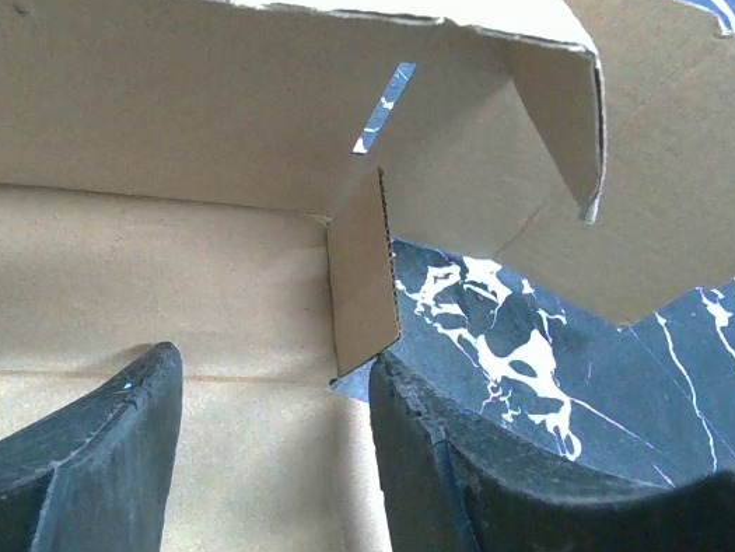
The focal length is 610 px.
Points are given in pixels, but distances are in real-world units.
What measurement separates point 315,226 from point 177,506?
0.280ft

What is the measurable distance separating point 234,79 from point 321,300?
6.7cm

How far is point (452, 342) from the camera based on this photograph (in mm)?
184

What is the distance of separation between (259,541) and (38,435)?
69 millimetres

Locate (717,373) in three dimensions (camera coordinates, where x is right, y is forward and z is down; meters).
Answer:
(0.119, 0.225, 0.034)

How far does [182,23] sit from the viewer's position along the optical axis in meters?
0.109

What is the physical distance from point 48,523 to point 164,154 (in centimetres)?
10.1

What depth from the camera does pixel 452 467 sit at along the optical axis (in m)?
0.082

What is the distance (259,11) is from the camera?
0.110 metres

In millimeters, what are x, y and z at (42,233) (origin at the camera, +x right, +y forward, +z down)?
(-82, 144, -11)

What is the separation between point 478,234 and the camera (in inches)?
7.39

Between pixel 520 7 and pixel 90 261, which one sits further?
pixel 90 261

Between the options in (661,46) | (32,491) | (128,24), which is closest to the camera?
(32,491)

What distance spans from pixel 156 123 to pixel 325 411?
82 millimetres

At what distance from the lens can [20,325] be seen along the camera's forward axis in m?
0.134

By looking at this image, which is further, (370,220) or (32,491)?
(370,220)

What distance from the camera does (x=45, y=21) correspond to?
0.342 ft

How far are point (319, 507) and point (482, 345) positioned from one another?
0.071m

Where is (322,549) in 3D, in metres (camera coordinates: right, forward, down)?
(-0.011, 0.144, 0.066)

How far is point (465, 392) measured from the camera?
0.179 m

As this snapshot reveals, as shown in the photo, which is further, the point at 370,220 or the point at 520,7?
the point at 370,220

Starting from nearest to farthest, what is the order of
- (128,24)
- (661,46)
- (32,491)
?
(32,491) → (128,24) → (661,46)

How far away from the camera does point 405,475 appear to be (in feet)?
0.346
